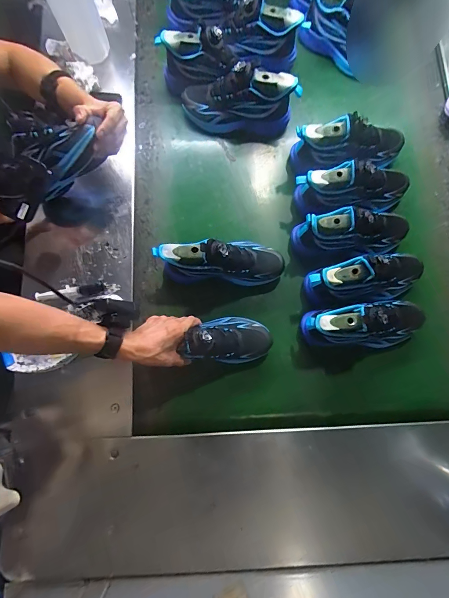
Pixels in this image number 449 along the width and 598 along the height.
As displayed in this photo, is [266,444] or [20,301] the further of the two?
[266,444]

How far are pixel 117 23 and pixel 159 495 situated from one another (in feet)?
3.66

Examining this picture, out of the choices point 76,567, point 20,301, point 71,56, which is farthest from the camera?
point 71,56

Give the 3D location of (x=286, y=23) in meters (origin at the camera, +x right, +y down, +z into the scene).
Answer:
(0.140, -0.627, 0.693)

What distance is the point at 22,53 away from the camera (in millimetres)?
601

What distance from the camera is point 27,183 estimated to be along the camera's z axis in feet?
1.64

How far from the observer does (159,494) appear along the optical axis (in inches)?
23.05

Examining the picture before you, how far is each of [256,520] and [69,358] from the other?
47.7cm

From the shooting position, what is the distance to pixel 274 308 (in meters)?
0.69

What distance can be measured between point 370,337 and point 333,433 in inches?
7.99

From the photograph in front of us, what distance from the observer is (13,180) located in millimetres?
483

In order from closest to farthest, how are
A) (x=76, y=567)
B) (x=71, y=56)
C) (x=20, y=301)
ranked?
(x=20, y=301), (x=76, y=567), (x=71, y=56)

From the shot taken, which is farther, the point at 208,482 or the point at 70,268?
the point at 70,268

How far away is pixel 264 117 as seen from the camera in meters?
0.71

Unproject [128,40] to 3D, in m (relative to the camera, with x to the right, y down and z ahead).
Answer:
(-0.241, -0.650, 0.765)

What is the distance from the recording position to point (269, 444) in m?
0.61

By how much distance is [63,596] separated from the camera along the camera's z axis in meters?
0.52

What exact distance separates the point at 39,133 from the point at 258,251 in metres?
0.46

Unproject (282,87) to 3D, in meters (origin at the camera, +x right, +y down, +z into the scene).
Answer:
(0.123, -0.452, 0.652)

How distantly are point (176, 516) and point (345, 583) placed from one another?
0.32 meters

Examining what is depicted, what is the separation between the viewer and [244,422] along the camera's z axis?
654 millimetres

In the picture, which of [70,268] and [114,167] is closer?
[70,268]

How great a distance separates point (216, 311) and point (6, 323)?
40.7 centimetres
